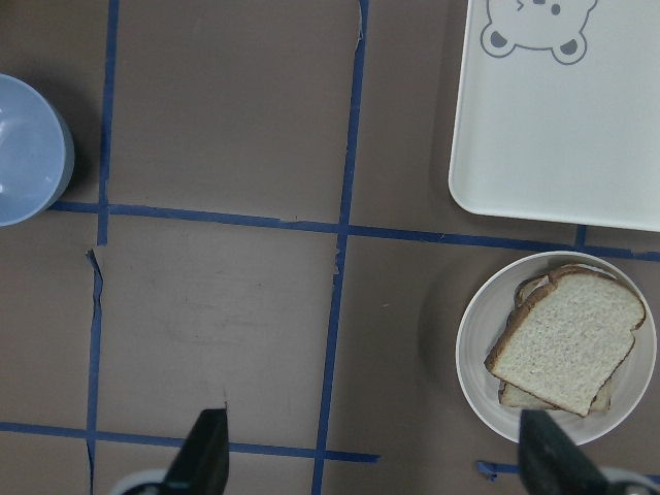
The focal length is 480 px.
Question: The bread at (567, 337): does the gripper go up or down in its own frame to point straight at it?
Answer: down

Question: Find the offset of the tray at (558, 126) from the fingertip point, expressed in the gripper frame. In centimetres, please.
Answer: right 21.0 cm / up 14.5 cm / forward 32.6 cm

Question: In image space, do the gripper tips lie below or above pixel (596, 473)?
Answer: above

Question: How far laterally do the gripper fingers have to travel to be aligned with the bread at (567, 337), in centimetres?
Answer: right 21.1 cm

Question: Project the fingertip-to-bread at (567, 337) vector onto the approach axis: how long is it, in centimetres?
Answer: 28.8 cm

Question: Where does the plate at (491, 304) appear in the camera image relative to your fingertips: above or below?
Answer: above

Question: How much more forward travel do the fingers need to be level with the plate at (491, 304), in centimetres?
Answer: 31.9 cm

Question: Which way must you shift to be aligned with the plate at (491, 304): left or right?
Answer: right

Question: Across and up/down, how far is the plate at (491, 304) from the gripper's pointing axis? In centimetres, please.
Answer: right 14.7 cm / down 3.3 cm

